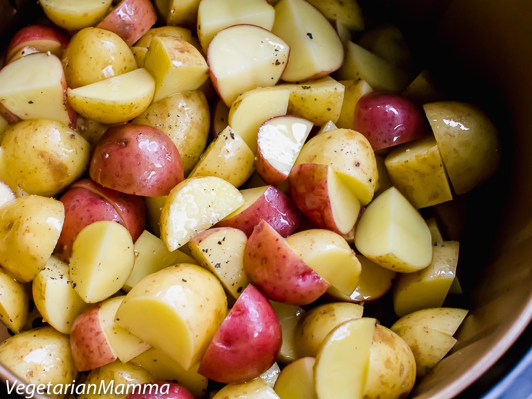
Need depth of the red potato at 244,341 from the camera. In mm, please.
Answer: 264 mm
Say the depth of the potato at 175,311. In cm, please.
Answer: 25.8 cm
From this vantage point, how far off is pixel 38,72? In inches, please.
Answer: 12.3 in
